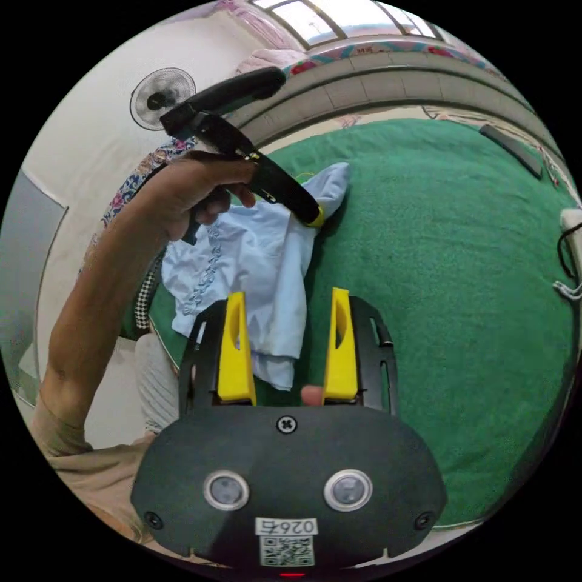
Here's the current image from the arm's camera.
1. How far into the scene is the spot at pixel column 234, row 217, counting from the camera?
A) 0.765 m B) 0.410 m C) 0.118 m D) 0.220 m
B)
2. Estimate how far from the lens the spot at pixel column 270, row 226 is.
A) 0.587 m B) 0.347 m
B)
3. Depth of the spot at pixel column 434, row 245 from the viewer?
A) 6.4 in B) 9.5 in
A)
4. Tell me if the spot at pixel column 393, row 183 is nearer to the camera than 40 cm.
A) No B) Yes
B)
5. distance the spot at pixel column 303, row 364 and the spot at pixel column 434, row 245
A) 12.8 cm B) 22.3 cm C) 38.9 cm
B)
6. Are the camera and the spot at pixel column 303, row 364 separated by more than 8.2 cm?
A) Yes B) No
A)
